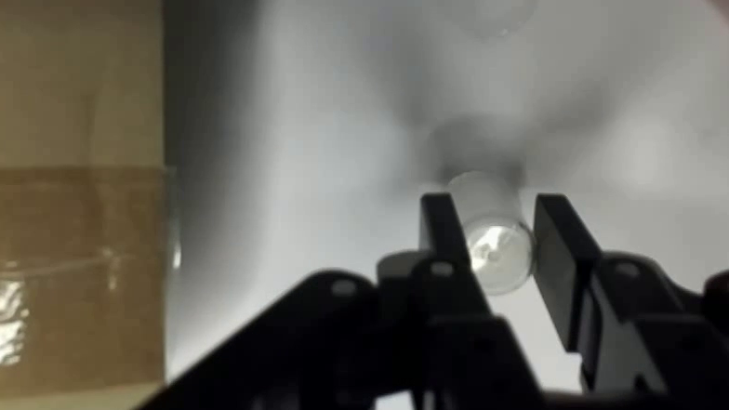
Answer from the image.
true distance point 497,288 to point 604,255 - 3.9 cm.
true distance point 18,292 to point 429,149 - 10.5 cm.
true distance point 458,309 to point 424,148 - 7.9 cm.
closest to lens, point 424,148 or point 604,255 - Point 604,255.
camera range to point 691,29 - 17.4 cm.
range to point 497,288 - 16.9 cm.
